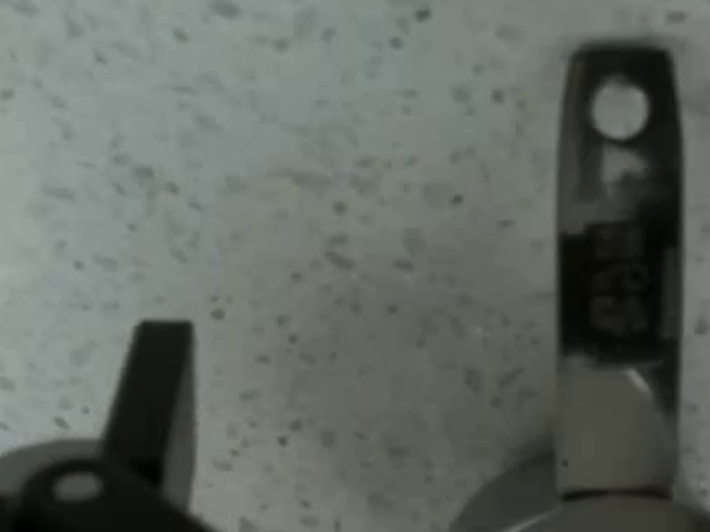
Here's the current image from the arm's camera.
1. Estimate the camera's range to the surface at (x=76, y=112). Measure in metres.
Somewhere near 0.187 metres.
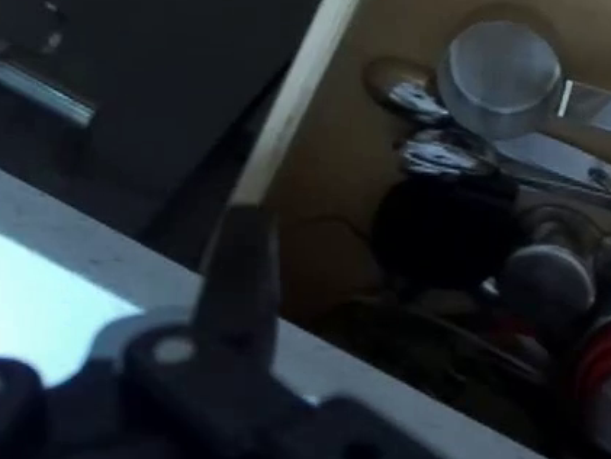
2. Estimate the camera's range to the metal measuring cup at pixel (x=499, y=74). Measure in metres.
Somewhere near 0.464 metres.
